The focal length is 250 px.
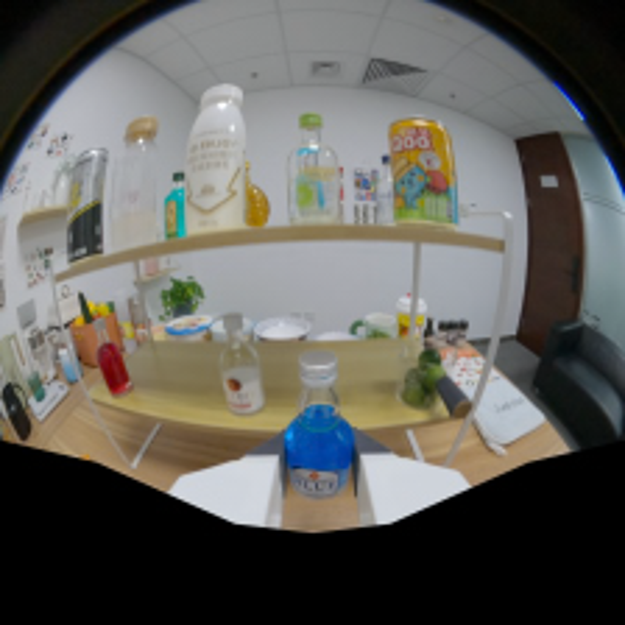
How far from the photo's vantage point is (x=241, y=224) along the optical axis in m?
0.18

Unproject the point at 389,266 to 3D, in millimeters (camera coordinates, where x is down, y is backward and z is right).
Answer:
(-408, -1988, 654)

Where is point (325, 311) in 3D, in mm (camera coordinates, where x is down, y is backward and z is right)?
(-27, -2116, 107)

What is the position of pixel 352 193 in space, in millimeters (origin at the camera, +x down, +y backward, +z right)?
(-978, -1794, 327)

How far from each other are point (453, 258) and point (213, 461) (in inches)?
91.73

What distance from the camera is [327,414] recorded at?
10.2 cm

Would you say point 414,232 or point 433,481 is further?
point 414,232

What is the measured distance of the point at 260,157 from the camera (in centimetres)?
169.4

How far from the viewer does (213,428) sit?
0.20m

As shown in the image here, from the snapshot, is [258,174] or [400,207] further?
[258,174]

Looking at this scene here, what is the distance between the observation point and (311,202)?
0.15 m

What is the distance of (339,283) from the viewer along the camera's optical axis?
6.677 feet

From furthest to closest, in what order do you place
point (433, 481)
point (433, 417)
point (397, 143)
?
point (433, 417), point (397, 143), point (433, 481)

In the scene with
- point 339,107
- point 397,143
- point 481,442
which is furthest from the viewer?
point 339,107

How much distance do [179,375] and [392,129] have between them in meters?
0.36

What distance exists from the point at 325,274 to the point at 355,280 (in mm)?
265

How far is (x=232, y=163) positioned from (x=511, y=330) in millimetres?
3258

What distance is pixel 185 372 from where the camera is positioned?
0.961ft

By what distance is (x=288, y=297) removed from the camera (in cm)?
207.2

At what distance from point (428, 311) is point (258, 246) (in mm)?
1638

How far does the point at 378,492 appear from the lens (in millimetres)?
62

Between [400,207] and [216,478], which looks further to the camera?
[400,207]

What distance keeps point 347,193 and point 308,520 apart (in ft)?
6.63
